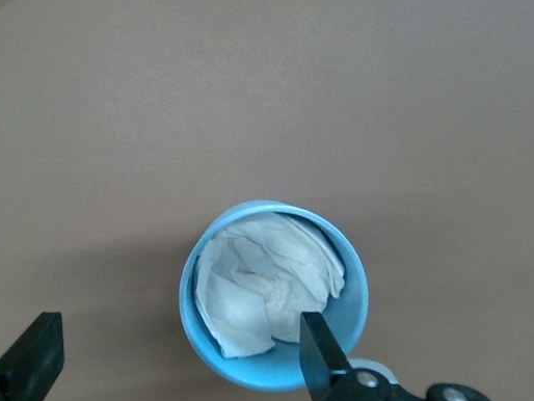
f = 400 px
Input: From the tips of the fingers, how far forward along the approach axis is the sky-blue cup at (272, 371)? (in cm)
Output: 1.3 centimetres
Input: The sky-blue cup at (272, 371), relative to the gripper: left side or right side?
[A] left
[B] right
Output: [B]
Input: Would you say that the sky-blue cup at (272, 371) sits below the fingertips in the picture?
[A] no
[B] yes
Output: [B]
